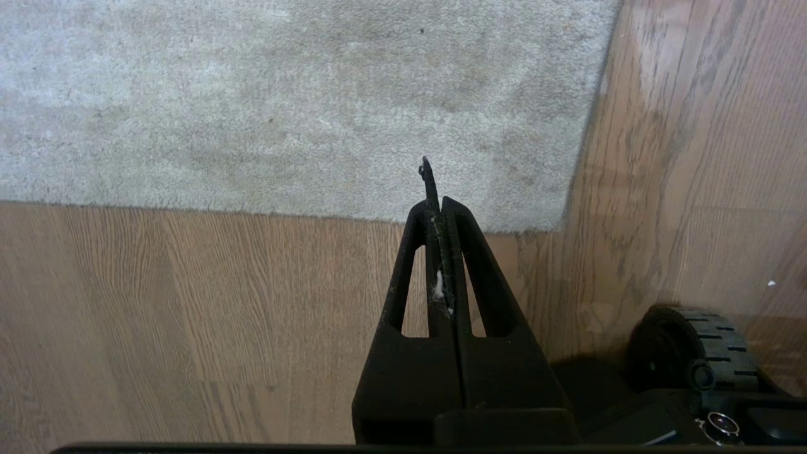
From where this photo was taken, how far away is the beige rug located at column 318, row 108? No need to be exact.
428 millimeters

